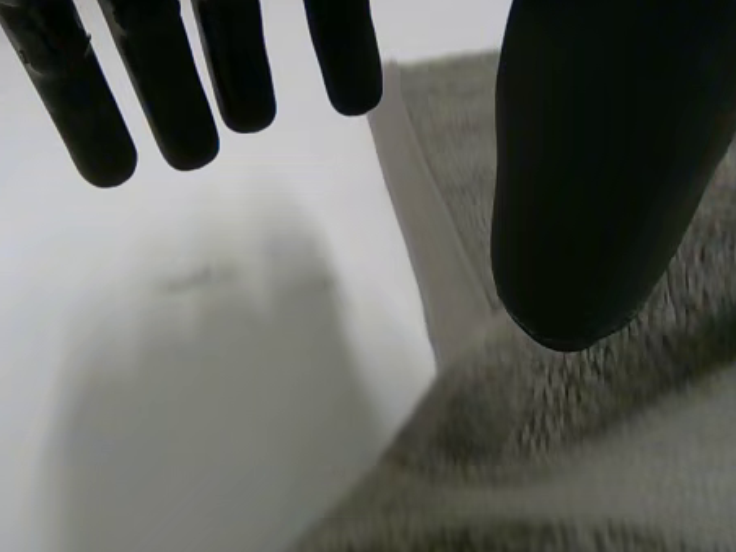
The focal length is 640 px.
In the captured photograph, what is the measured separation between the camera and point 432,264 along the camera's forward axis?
0.264 metres

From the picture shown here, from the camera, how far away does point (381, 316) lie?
247 millimetres

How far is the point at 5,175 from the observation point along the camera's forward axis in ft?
1.200

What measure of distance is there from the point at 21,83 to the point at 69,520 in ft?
1.313

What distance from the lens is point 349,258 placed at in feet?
0.894

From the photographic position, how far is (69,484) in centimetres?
20.5

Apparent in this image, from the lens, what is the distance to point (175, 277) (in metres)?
0.275

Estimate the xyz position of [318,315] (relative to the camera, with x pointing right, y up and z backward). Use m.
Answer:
(-0.020, -0.015, -0.250)

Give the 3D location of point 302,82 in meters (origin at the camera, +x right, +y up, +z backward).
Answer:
(-0.043, 0.127, -0.411)

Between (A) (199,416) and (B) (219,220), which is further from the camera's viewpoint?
(B) (219,220)

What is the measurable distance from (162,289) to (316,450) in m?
0.107

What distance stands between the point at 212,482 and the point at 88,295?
0.381 feet

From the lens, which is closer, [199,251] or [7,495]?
[7,495]

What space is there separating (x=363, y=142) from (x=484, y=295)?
0.132 m

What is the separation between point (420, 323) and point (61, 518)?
0.137 m

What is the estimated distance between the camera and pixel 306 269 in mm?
270

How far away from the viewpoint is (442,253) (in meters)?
0.267

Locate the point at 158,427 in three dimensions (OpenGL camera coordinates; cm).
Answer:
(-7.2, -5.2, -21.8)

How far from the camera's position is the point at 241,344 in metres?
0.242

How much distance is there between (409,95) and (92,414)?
0.241m
